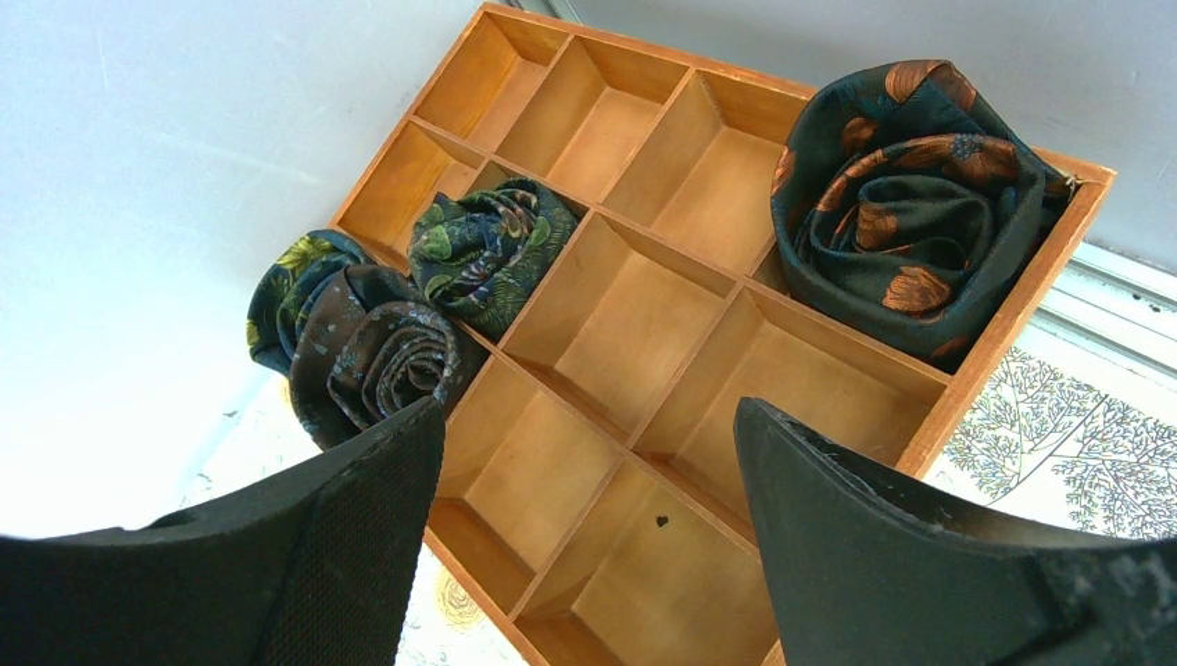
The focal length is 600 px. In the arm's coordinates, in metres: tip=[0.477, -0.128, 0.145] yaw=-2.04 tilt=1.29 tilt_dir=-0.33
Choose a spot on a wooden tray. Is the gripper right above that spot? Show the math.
Wooden tray: pixel (590, 534)
Going straight down, the gripper lands at: (732, 486)
Gap right in the picture ≈ -0.056 m
Gap up in the picture ≈ -0.020 m
Picture right, in the arm's axes = (cos(yaw), sin(yaw)) = (cos(-2.04), sin(-2.04)) = (-0.452, -0.892)
Picture up, in the arm's axes = (-sin(yaw), cos(yaw)) = (0.892, -0.452)
Move = gap right × picture right + gap up × picture up = -0.056 × (-0.452, -0.892) + (-0.020) × (0.892, -0.452) = (0.007, 0.059) m
Goal = tip + move = (0.477, -0.128) + (0.007, 0.059) = (0.484, -0.069) m
Distance to move = √(0.007² + 0.059²) = 0.059 m
Lined up (within 0.02 m)? 0.059 ≥ 0.02, so no
